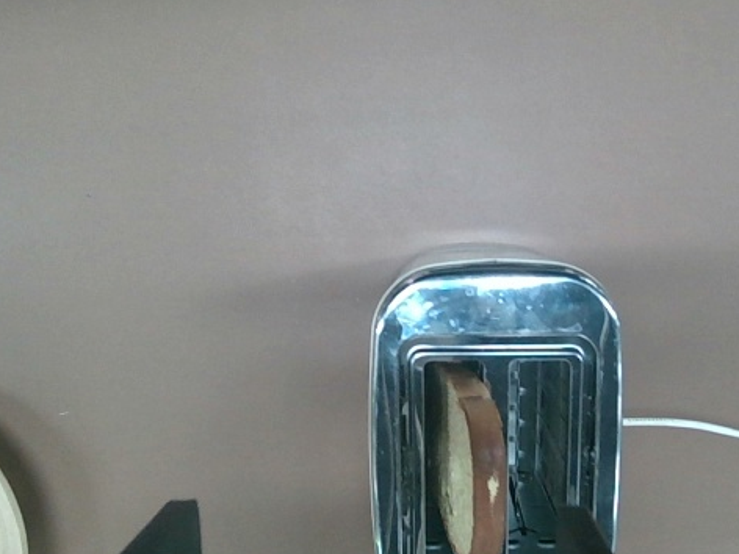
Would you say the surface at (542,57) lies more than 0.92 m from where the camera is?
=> No.
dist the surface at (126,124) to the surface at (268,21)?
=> 0.155 m.
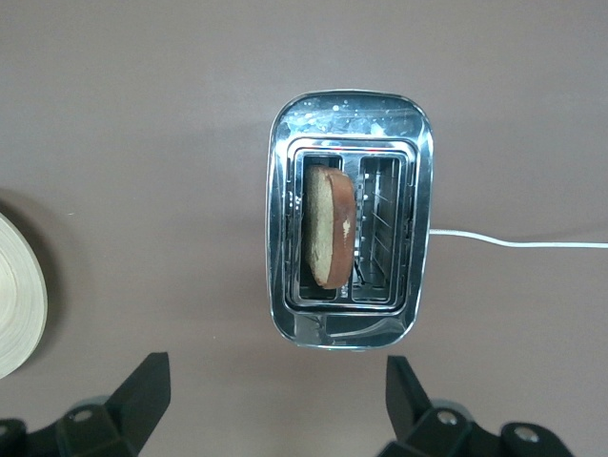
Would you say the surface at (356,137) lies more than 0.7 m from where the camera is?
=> No.
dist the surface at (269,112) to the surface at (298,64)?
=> 0.074 m.
